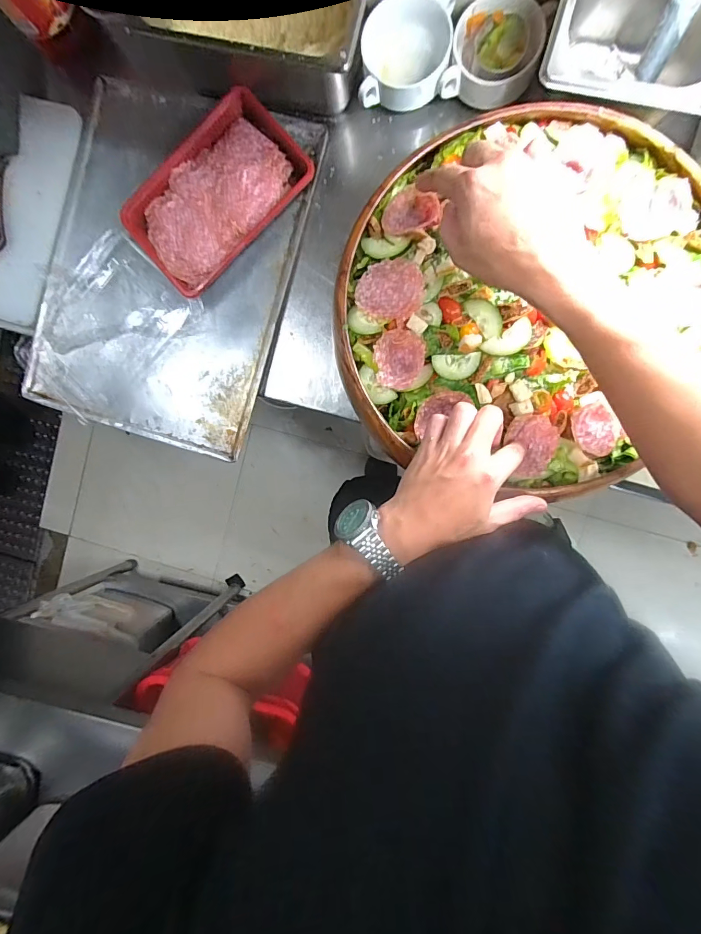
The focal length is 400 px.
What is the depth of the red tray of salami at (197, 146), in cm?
51.7
